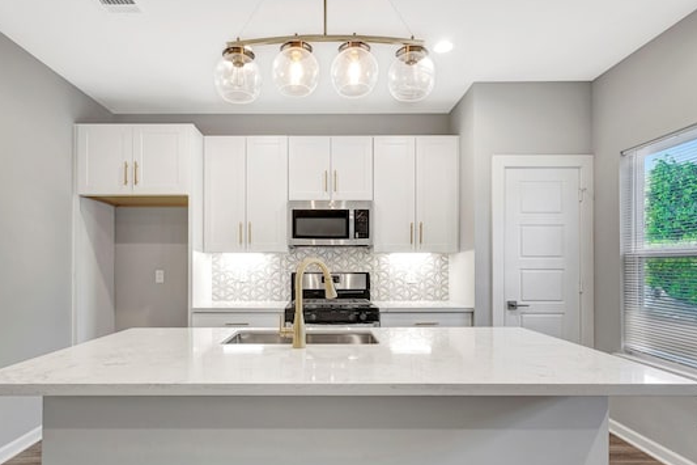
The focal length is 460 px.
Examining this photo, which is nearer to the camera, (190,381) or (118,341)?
(190,381)

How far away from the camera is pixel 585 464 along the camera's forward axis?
1.60 metres

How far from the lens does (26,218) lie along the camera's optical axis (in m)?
3.02

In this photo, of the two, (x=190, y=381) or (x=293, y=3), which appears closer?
(x=190, y=381)

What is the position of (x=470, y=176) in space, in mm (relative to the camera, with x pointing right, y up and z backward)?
(991, 456, -3837)

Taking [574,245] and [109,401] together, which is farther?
[574,245]

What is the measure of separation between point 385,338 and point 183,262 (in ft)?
9.02

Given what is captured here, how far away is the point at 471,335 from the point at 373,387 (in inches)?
40.2

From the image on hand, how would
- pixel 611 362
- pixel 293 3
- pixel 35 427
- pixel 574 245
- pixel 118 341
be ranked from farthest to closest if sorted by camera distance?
1. pixel 574 245
2. pixel 35 427
3. pixel 293 3
4. pixel 118 341
5. pixel 611 362

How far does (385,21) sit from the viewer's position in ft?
9.16

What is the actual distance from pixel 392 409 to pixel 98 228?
3383 mm

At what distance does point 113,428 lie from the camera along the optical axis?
152 cm

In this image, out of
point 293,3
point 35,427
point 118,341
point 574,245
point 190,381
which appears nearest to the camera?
point 190,381

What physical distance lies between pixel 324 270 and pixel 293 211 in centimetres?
226

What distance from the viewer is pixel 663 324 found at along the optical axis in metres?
3.03

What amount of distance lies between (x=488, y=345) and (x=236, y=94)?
4.81ft

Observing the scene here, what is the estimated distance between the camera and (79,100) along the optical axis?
12.2 ft

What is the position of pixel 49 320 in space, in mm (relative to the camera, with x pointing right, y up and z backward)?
(-2192, -642, -3236)

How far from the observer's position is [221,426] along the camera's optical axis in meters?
1.54

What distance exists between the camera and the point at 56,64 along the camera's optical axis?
128 inches

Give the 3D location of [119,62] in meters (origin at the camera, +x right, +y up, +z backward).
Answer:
(-1.63, 1.21, -3.24)

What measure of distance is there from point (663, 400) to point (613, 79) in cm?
224

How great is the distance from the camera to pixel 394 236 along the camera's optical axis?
161 inches
